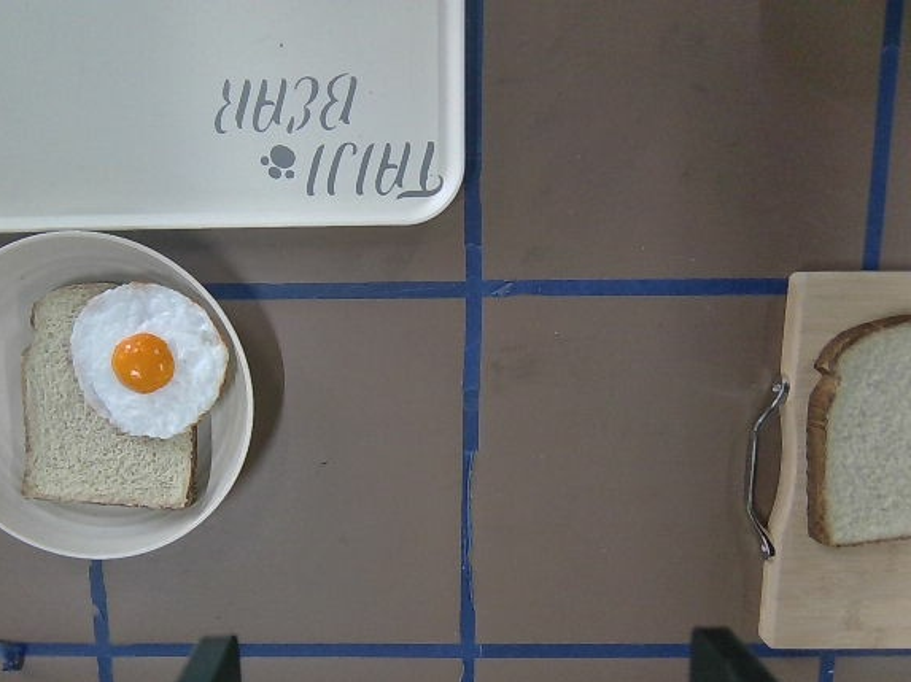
Please report the distance between the lens and the bread at pixel (859,401). In mm, please. Roughly is fine.
427
Tell me the sideways offset of the bread at pixel (859,401) relative to the end effector. In mm, please. Roughly is fine. Count right as positive.
+250
In the gripper frame, where vertically is the bread at pixel (859,401) compared with the gripper's line of pointing? In mm, please. Roughly is fine. Count up as positive.
+16
